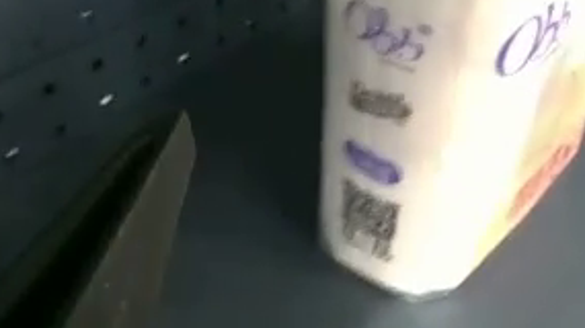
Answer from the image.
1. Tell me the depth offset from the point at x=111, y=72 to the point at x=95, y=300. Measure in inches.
-9.5 in
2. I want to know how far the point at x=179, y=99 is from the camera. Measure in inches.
14.6 in
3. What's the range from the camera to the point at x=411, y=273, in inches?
10.5 in
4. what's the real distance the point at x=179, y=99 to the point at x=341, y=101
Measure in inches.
6.3 in
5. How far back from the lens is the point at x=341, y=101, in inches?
9.0 in
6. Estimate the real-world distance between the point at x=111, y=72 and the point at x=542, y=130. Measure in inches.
7.9 in
